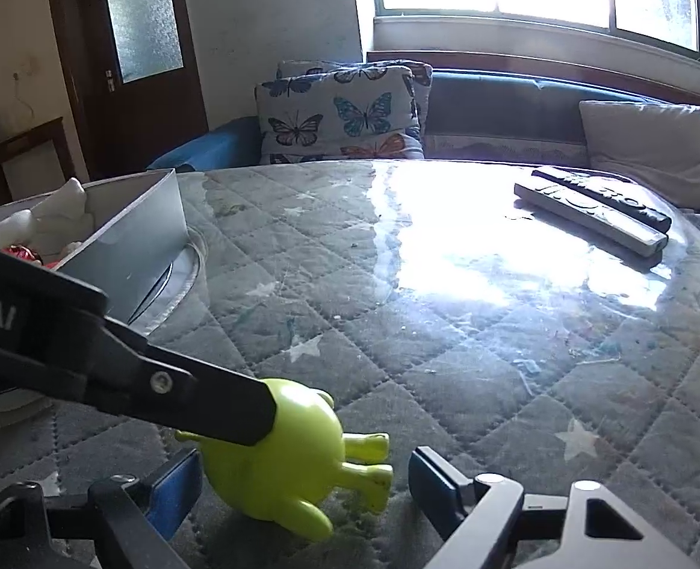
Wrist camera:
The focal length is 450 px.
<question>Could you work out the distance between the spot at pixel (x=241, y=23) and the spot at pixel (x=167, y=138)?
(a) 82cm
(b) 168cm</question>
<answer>a</answer>
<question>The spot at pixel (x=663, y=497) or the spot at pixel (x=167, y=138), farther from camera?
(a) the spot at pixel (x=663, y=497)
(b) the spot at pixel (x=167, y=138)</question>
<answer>b</answer>
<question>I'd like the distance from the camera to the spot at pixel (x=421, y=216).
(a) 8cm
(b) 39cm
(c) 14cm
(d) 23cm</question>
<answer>b</answer>
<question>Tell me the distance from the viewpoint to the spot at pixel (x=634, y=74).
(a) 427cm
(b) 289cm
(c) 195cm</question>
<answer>c</answer>
